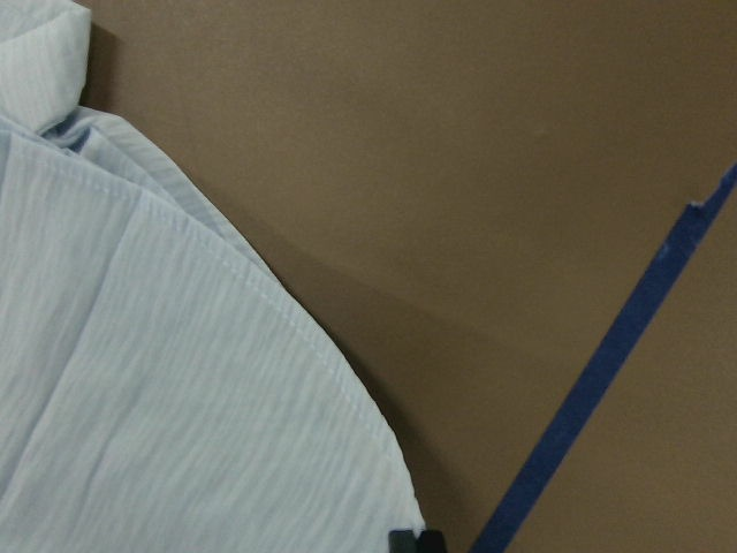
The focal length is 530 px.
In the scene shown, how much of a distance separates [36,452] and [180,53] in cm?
16.5

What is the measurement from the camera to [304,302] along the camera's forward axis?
0.20 meters

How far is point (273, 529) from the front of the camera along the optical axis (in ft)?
0.60

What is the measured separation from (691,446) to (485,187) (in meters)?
0.11

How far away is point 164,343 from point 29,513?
0.09 metres

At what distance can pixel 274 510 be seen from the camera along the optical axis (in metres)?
0.18

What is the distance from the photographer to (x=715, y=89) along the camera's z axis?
0.18m

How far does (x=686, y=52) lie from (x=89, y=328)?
236mm

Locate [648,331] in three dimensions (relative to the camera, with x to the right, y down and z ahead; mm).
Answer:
(93, 19, 178)

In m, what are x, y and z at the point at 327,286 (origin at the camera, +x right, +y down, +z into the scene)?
(-0.016, 0.004, 0.196)

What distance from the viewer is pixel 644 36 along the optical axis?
18.0 cm

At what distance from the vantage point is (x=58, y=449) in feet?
0.68

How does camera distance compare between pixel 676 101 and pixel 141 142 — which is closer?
pixel 676 101

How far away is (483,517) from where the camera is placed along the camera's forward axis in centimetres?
18.6

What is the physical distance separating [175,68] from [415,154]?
0.327 ft

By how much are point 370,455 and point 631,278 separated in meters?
0.10

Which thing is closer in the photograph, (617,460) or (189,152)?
(617,460)

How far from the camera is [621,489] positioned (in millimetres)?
179

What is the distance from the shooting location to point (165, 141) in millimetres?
207

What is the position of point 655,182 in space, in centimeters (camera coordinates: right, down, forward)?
(9.6, -3.1, 17.8)

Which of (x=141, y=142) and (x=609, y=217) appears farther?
(x=141, y=142)
